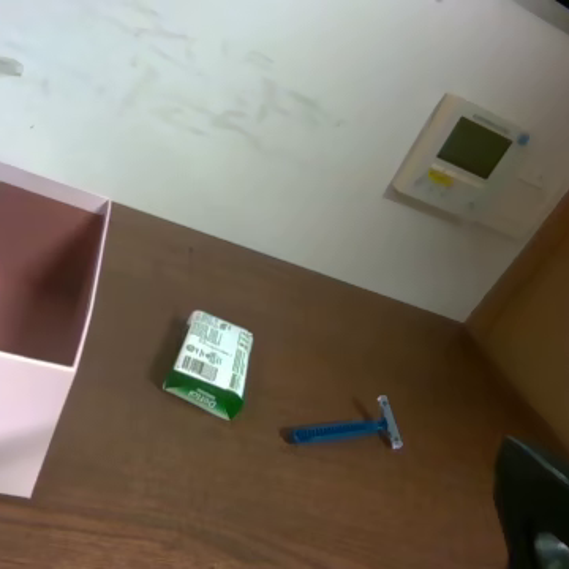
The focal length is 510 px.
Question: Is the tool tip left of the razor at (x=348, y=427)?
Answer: yes

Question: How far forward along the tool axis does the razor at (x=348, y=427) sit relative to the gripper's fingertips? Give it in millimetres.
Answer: 256

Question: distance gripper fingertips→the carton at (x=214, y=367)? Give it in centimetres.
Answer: 27.7

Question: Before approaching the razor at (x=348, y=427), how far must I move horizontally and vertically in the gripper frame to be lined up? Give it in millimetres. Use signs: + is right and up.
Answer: [100, -205]

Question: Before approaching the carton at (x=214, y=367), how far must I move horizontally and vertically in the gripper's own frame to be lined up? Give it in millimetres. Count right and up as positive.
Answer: [-7, -138]

